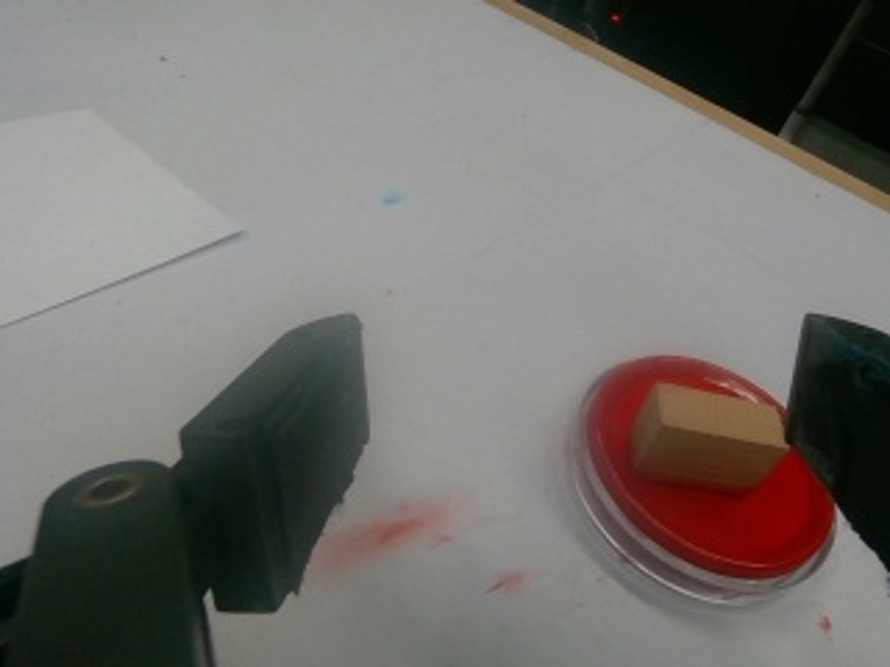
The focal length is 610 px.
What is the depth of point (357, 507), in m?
0.153
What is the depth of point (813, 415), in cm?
9.1
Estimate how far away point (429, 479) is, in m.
0.164
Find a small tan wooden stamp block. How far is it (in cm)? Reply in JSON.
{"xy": [707, 434], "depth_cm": 15.1}
